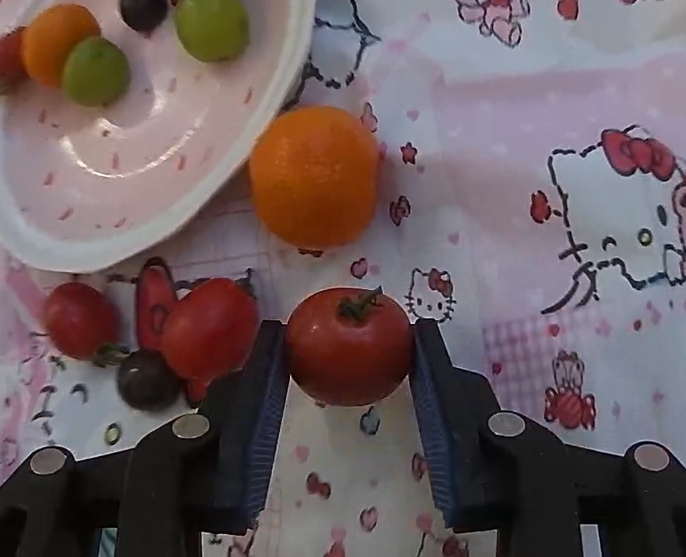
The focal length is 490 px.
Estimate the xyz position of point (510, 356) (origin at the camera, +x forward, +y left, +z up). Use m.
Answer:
(0.132, -0.047, -0.023)

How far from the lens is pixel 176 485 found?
66 mm

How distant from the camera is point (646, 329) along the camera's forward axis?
116 millimetres

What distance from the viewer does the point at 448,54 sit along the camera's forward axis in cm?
15.4

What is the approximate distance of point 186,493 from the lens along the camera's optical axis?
0.223 feet

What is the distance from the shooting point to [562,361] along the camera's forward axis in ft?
0.407

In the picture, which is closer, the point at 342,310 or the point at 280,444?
the point at 342,310

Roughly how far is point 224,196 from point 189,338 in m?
0.056

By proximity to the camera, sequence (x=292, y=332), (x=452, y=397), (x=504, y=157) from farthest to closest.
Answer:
(x=504, y=157) > (x=292, y=332) > (x=452, y=397)

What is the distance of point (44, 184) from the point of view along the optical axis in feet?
0.679

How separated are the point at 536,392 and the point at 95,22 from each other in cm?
24.6

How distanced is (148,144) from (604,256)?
184mm

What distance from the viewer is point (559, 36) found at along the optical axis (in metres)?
0.142

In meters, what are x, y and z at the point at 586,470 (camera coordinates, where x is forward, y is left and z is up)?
(0.071, -0.041, -0.034)

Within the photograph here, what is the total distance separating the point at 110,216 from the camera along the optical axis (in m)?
0.190

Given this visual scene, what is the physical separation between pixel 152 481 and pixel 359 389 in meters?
0.054

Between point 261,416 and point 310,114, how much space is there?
93 mm

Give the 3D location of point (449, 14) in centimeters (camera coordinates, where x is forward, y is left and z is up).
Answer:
(15.6, -3.9, 9.6)

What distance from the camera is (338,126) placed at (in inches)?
5.47

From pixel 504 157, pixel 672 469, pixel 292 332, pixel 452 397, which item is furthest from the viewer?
pixel 504 157

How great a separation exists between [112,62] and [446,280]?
0.175 m

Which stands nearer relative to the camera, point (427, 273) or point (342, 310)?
point (342, 310)
